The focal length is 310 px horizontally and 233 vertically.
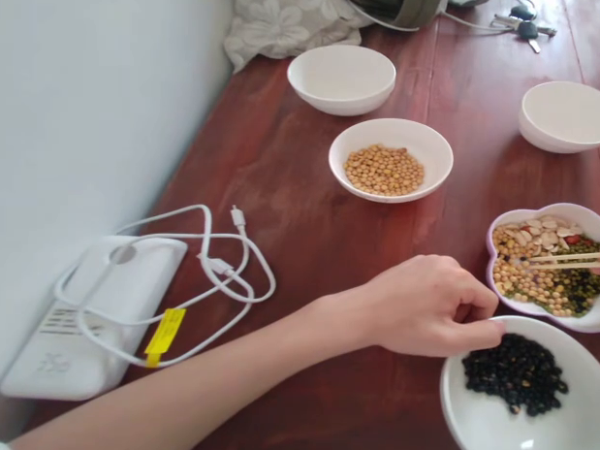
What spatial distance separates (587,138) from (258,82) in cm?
41.7

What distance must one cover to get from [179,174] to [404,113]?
272mm

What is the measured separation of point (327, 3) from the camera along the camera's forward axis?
370 millimetres

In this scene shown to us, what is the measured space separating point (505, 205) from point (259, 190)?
266mm

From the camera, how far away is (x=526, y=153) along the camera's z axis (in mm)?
291

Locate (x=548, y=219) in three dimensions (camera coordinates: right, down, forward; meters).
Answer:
(0.238, -0.001, 0.247)

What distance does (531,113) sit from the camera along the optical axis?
250mm

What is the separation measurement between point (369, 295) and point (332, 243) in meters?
0.091

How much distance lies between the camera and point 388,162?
31.9 cm

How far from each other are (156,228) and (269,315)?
16.5 centimetres

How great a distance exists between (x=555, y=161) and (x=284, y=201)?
318 millimetres

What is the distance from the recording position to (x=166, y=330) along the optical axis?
0.308 meters

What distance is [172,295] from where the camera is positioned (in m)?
0.352

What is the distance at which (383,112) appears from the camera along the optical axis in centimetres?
35.9

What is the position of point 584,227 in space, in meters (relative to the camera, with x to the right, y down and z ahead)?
(0.269, 0.010, 0.232)

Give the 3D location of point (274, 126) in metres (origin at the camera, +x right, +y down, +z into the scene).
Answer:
(-0.031, -0.156, 0.391)

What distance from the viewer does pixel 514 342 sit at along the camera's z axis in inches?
8.83

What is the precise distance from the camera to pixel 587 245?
228 mm
